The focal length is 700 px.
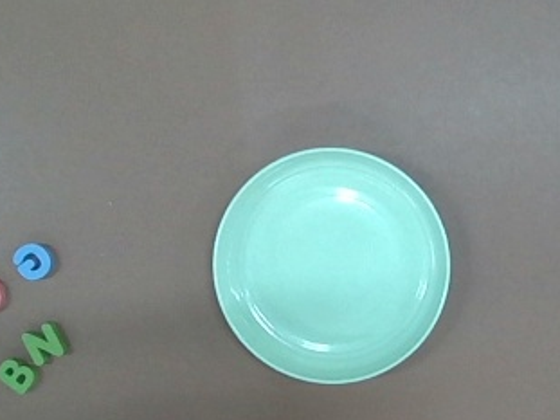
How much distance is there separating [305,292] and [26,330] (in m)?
0.252

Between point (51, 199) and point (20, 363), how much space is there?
0.150m

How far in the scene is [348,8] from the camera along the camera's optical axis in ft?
1.964

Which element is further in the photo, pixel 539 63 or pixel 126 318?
pixel 126 318

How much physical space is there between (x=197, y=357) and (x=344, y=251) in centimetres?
16.3

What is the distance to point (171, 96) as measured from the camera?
623 mm

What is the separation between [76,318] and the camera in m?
0.641

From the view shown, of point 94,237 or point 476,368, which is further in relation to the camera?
point 94,237

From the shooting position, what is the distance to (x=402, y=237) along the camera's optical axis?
23.34 inches

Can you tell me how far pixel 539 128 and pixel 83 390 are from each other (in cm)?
46.2

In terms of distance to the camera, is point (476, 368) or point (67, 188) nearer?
point (476, 368)

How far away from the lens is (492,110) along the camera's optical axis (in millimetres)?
582

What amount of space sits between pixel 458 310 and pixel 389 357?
73 millimetres

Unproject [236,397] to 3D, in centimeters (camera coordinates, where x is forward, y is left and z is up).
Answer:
(62.1, 3.8, -16.8)

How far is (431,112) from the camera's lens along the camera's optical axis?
59.0cm

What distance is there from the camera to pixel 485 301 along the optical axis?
587mm

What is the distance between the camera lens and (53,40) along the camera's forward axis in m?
0.636

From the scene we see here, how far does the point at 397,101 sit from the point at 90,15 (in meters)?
0.266

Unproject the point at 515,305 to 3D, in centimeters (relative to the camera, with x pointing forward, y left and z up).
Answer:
(58.3, -20.5, -8.2)

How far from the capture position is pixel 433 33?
589 millimetres

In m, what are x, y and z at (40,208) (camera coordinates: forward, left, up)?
(0.642, 0.205, -0.001)
